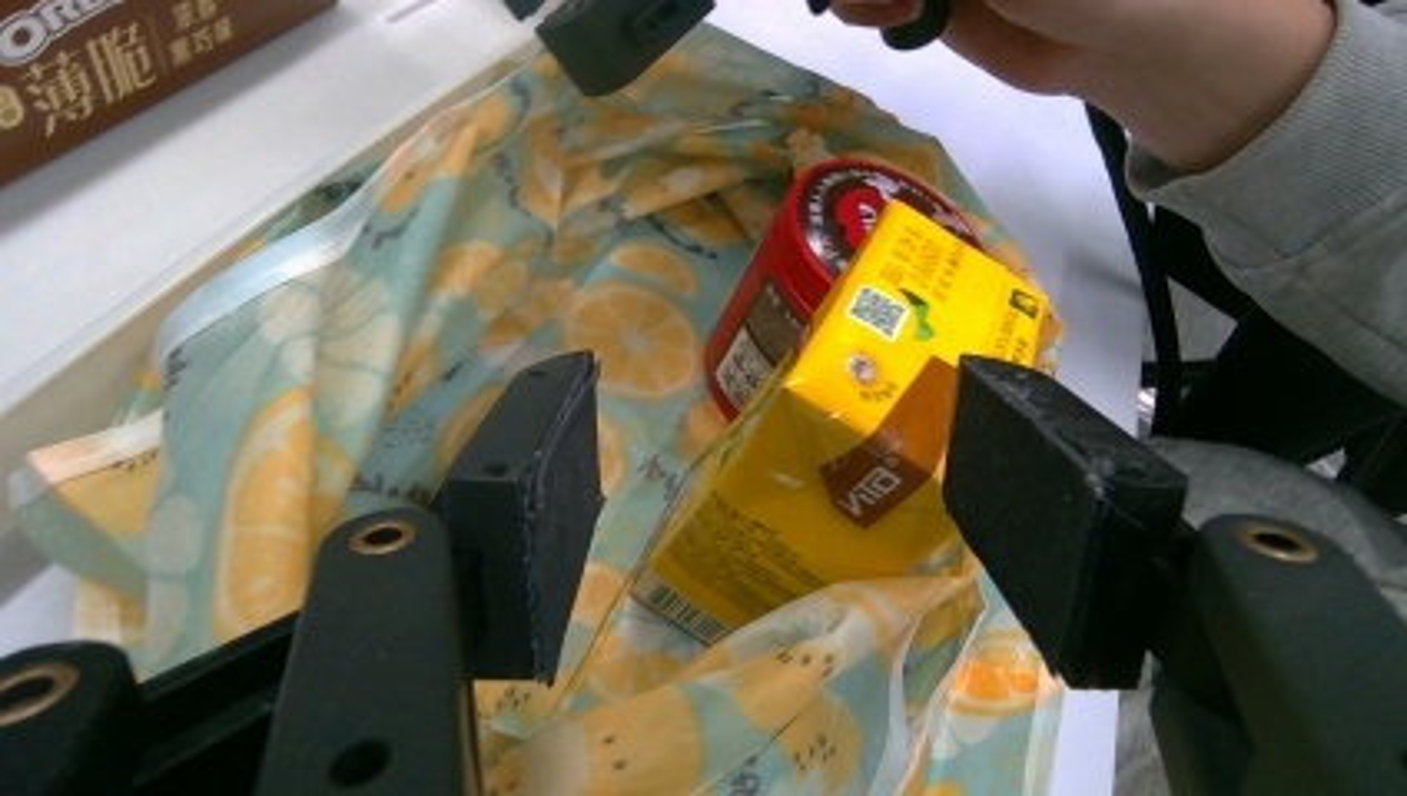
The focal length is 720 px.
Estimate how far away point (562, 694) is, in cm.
18.1
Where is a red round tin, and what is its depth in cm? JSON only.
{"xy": [841, 190], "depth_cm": 20.5}
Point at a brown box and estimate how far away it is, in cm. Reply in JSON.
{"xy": [101, 58], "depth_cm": 20.8}
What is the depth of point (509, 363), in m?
0.23
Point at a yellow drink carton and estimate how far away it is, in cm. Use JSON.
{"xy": [808, 509], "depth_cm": 13.6}
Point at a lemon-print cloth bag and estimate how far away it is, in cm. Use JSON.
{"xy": [549, 227], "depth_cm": 20.6}
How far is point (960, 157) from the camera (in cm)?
37.2
